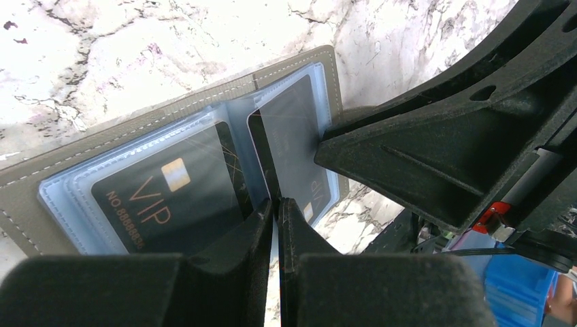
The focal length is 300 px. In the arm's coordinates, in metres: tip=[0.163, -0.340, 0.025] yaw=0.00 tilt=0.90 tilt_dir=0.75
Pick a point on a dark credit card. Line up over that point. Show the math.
Dark credit card: at (173, 201)
Going straight down, the gripper lands at: (257, 194)
Gap right in the image ≈ -0.050 m
Gap up in the image ≈ 0.016 m, ignoring height (the point only appears below the landing spot because of the viewpoint)
Image right, in the arm's axes = (cos(yaw), sin(yaw)) = (cos(0.00), sin(0.00)) = (1.000, 0.000)
Image up, in the arm's axes = (-sin(yaw), cos(yaw)) = (0.000, 1.000)
Move = gap right * image right + gap up * image up = -0.050 * (1.000, 0.000) + 0.016 * (0.000, 1.000) = (-0.050, 0.016) m
Goal = tip + move = (0.163, -0.340) + (-0.050, 0.016) = (0.113, -0.324) m
Distance to move = sqrt((-0.050)^2 + 0.016^2) = 0.052 m
Lined up already (within 0.02 m)? 0.052 >= 0.02, so no
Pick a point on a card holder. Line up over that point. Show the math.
Card holder: at (149, 195)
Going straight down, the gripper lands at: (257, 194)
Gap right in the image ≈ -0.059 m
Gap up in the image ≈ 0.020 m
Image right, in the arm's axes = (cos(yaw), sin(yaw)) = (cos(0.00), sin(0.00)) = (1.000, 0.000)
Image up, in the arm's axes = (-sin(yaw), cos(yaw)) = (0.000, 1.000)
Move = gap right * image right + gap up * image up = -0.059 * (1.000, 0.000) + 0.020 * (0.000, 1.000) = (-0.059, 0.020) m
Goal = tip + move = (0.163, -0.340) + (-0.059, 0.020) = (0.104, -0.320) m
Distance to move = sqrt((-0.059)^2 + 0.020^2) = 0.062 m
Lined up already (within 0.02 m)? 0.062 >= 0.02, so no
